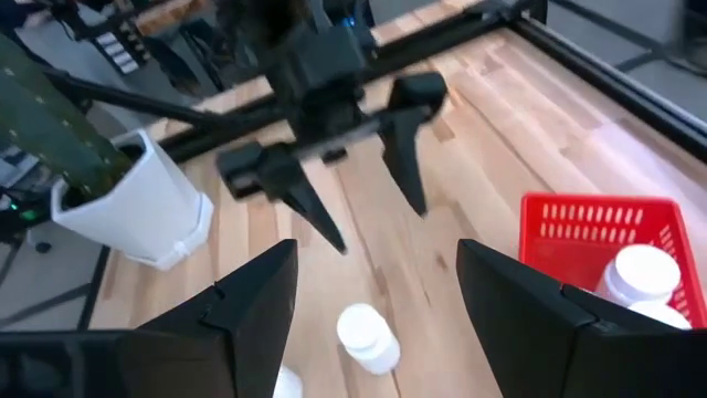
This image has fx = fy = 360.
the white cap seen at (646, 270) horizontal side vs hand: right
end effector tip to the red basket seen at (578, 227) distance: 29.6 centimeters
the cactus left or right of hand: left
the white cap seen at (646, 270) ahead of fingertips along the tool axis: 11.5 centimeters
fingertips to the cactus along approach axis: 25.6 centimeters
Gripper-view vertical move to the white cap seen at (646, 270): down
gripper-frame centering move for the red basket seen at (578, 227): right: 19.8 centimeters, down: 8.6 centimeters
